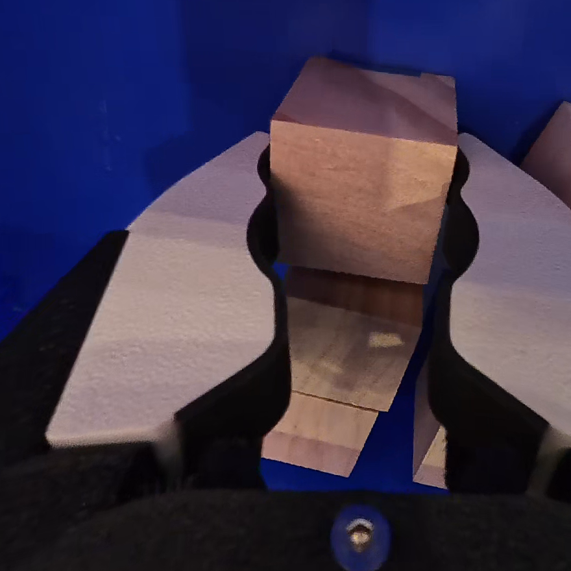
<question>How far back from the lens is the spot at (25, 278)?
Options: 21.8 centimeters | 47.6 centimeters | 104.1 centimeters | 10.0 centimeters</question>
<answer>21.8 centimeters</answer>
<question>Tell me the distance between the spot at (440, 255) and the spot at (97, 385).
Options: 21.1 centimeters | 12.2 centimeters | 36.5 centimeters</question>
<answer>12.2 centimeters</answer>
<question>How far is the spot at (25, 278) from the spot at (478, 97)?
Options: 12.5 centimeters | 17.8 centimeters</question>
<answer>17.8 centimeters</answer>
<question>Depth-wise, which is further back, the spot at (82, 184) or the spot at (478, 97)?
Options: the spot at (82, 184) | the spot at (478, 97)</question>
<answer>the spot at (82, 184)</answer>
<question>I'd like to know the distance between the spot at (37, 281) and the spot at (82, 184).
Options: 5.5 centimeters | 8.7 centimeters | 3.4 centimeters | 13.9 centimeters</question>
<answer>5.5 centimeters</answer>
<question>Of the spot at (150, 458) and the spot at (37, 281), which lies nearer to the camera?
Options: the spot at (150, 458) | the spot at (37, 281)</question>
<answer>the spot at (150, 458)</answer>
